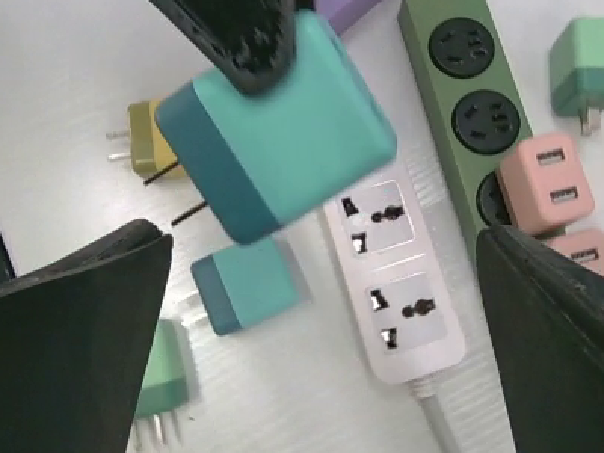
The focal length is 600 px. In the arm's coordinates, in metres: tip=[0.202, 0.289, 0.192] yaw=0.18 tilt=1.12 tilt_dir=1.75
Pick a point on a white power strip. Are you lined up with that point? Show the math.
White power strip: at (400, 299)
Where the gripper would land if lowered straight down: (327, 275)
Error right in the image ≈ 0.036 m
Error up in the image ≈ -0.013 m
Image right, in the arm's axes = (cos(yaw), sin(yaw)) = (cos(0.18), sin(0.18)) = (0.984, 0.179)
Image up, in the arm's axes = (-sin(yaw), cos(yaw)) = (-0.179, 0.984)
Move = error right × image right + error up × image up = 0.036 × (0.984, 0.179) + (-0.013) × (-0.179, 0.984) = (0.038, -0.006) m
Target = tip + move = (0.202, 0.289) + (0.038, -0.006) = (0.240, 0.283) m
Length of the move = √(0.038² + (-0.006)²) = 0.038 m
Lined up (within 0.02 m)? 0.038 ≥ 0.02, so no
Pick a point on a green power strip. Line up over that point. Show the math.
Green power strip: at (467, 88)
Where the gripper would land if lowered straight down: (327, 275)
Error right in the image ≈ 0.076 m
Error up in the image ≈ 0.099 m
Image right, in the arm's axes = (cos(yaw), sin(yaw)) = (cos(0.18), sin(0.18)) = (0.984, 0.179)
Image up, in the arm's axes = (-sin(yaw), cos(yaw)) = (-0.179, 0.984)
Move = error right × image right + error up × image up = 0.076 × (0.984, 0.179) + 0.099 × (-0.179, 0.984) = (0.057, 0.111) m
Target = tip + move = (0.202, 0.289) + (0.057, 0.111) = (0.259, 0.400) m
Length of the move = √(0.057² + 0.111²) = 0.125 m
Lined up before moving (within 0.02 m)? 0.125 ≥ 0.02, so no
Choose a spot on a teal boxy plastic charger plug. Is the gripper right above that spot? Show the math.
Teal boxy plastic charger plug: at (277, 153)
Where the gripper would land if lowered straight down: (327, 275)
Error right in the image ≈ -0.009 m
Error up in the image ≈ 0.016 m
Image right, in the arm's axes = (cos(yaw), sin(yaw)) = (cos(0.18), sin(0.18)) = (0.984, 0.179)
Image up, in the arm's axes = (-sin(yaw), cos(yaw)) = (-0.179, 0.984)
Move = error right × image right + error up × image up = -0.009 × (0.984, 0.179) + 0.016 × (-0.179, 0.984) = (-0.012, 0.014) m
Target = tip + move = (0.202, 0.289) + (-0.012, 0.014) = (0.190, 0.303) m
Length of the move = √((-0.012)² + 0.014²) = 0.018 m
Lined up (within 0.02 m)? 0.018 < 0.02, so yes
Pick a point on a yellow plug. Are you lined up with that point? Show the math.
Yellow plug: at (148, 156)
Where the gripper would land if lowered straight down: (327, 275)
Error right in the image ≈ -0.097 m
Error up in the image ≈ 0.061 m
Image right, in the arm's axes = (cos(yaw), sin(yaw)) = (cos(0.18), sin(0.18)) = (0.984, 0.179)
Image up, in the arm's axes = (-sin(yaw), cos(yaw)) = (-0.179, 0.984)
Move = error right × image right + error up × image up = -0.097 × (0.984, 0.179) + 0.061 × (-0.179, 0.984) = (-0.106, 0.043) m
Target = tip + move = (0.202, 0.289) + (-0.106, 0.043) = (0.096, 0.332) m
Length of the move = √((-0.106)² + 0.043²) = 0.114 m
Lined up (within 0.02 m)? 0.114 ≥ 0.02, so no
